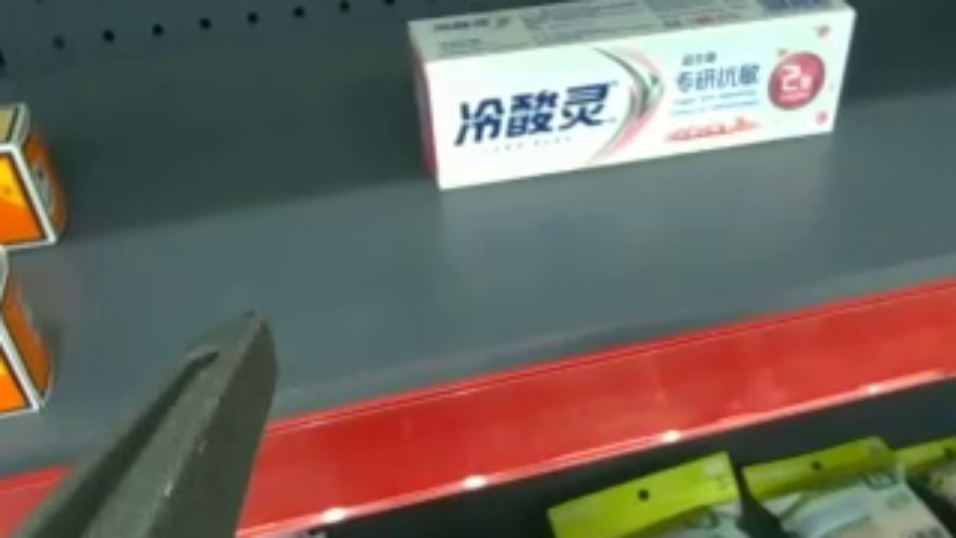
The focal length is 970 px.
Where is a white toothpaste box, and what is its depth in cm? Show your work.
Pixel: (631, 85)
Edges: (422, 107), (850, 43)
Size in the image = sqrt((850 - 422)^2 + (107 - 43)^2) = 433 px
True size: about 19.3 cm
Depth = focal length * true size / size in the image = 970 * 19.3 / 433 = 43.2 cm
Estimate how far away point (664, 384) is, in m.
0.360
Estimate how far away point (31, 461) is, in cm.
31.5
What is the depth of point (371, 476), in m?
0.344
